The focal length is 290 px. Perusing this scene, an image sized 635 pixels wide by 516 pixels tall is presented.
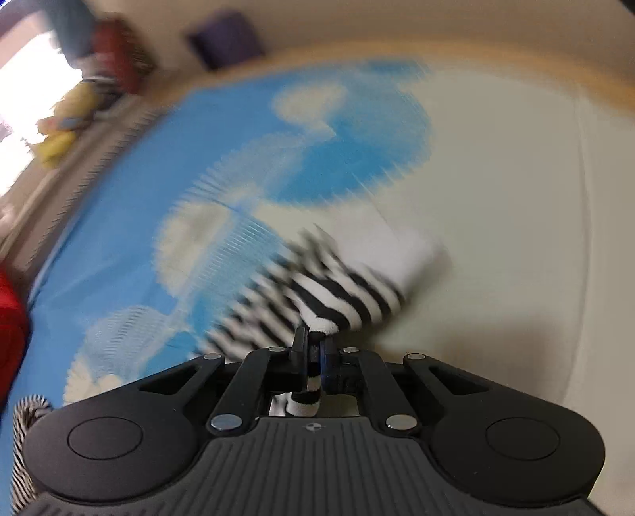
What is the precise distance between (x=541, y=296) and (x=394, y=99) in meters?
0.318

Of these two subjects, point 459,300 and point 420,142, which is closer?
point 459,300

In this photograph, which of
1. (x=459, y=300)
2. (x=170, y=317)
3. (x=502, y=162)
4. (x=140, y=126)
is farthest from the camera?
(x=140, y=126)

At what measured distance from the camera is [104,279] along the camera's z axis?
0.392 m

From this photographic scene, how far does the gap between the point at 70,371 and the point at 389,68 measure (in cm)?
70.4

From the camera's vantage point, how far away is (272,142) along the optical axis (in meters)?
0.398

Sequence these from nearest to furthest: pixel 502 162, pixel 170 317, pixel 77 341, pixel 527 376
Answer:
pixel 527 376, pixel 502 162, pixel 170 317, pixel 77 341

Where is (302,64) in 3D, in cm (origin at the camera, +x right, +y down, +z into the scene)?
(-2.4, -41.4, 50.8)

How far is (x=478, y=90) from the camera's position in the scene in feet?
1.005

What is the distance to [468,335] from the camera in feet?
0.562

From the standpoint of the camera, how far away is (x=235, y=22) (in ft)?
2.415

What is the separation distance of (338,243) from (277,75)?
0.504m

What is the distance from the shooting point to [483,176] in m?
0.233

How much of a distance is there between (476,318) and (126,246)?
0.481 m

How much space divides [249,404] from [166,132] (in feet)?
2.649

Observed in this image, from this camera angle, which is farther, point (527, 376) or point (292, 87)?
point (292, 87)

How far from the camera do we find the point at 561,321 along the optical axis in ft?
0.479

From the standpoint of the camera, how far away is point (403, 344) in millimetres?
186

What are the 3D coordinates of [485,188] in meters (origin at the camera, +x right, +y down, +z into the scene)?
(0.151, -0.068, 0.225)

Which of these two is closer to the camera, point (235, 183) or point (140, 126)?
point (235, 183)

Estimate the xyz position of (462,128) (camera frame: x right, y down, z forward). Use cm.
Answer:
(16.6, -15.4, 27.6)

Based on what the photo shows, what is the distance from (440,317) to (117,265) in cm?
44.8

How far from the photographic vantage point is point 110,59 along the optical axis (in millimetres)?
716
